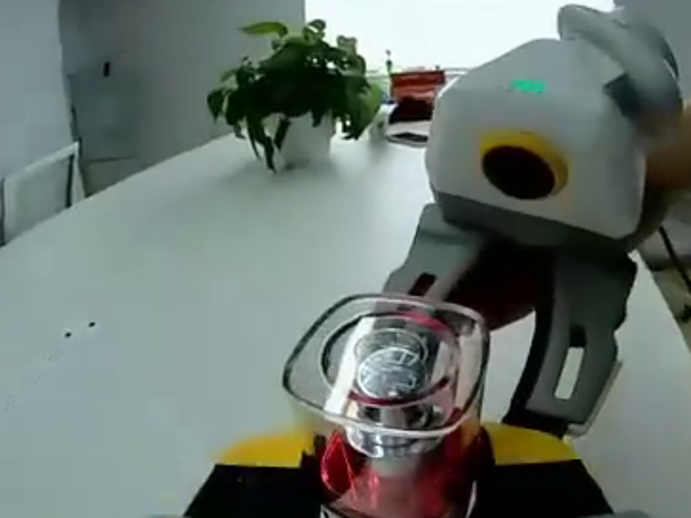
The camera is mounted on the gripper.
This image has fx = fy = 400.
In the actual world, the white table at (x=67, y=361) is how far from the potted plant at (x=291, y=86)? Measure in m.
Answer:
0.630 meters
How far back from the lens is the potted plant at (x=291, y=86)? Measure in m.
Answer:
0.742 meters
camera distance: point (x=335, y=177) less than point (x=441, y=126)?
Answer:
nope
